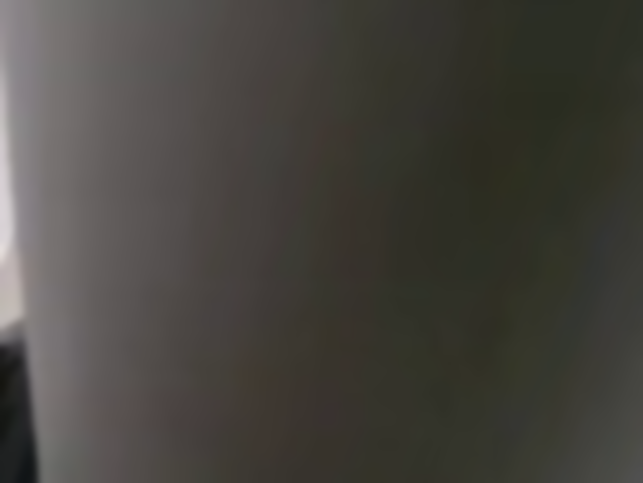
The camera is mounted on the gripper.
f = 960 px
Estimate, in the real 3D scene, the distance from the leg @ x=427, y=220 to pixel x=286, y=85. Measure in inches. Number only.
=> 0.4
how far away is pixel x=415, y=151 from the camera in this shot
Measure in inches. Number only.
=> 1.9
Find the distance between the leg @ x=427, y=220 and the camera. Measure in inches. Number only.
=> 2.0
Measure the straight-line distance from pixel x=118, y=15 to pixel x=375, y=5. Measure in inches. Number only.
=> 0.5
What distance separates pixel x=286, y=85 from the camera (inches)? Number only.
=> 1.8
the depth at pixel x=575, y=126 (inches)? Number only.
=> 1.9
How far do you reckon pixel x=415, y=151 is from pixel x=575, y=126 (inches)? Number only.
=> 0.3
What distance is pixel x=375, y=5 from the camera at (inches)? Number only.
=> 1.8
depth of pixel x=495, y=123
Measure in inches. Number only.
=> 1.9
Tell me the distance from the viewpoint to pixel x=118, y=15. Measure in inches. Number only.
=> 1.9
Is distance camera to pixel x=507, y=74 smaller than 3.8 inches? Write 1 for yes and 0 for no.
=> 1
